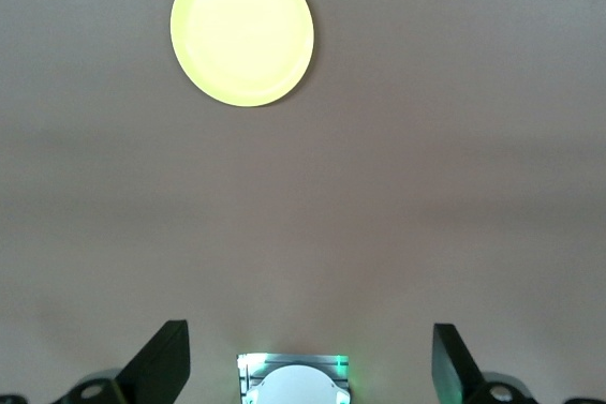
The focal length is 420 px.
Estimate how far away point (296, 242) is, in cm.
65.8
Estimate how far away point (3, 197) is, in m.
0.634
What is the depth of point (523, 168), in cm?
61.6
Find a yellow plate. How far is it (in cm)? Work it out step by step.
Pixel: (240, 17)
Edge pixels: (171, 31), (312, 31)
Span in pixels = 312 - 171 = 141 px
Physical span ≈ 18.7 cm
Depth = focal length * physical span / span in pixels = 420 * 18.7 / 141 = 55.7 cm
